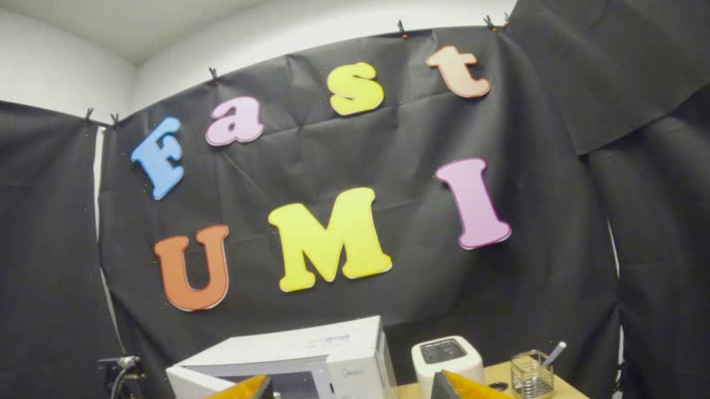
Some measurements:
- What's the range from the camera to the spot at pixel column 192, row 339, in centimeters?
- about 94.0 cm
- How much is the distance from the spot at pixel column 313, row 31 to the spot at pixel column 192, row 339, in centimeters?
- about 155.0 cm
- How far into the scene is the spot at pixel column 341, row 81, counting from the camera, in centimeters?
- about 115.2 cm
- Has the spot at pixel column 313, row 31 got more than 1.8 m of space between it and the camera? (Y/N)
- N
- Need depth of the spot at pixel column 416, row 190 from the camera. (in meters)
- about 1.001 m
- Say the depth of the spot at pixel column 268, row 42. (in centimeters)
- about 132.7 cm
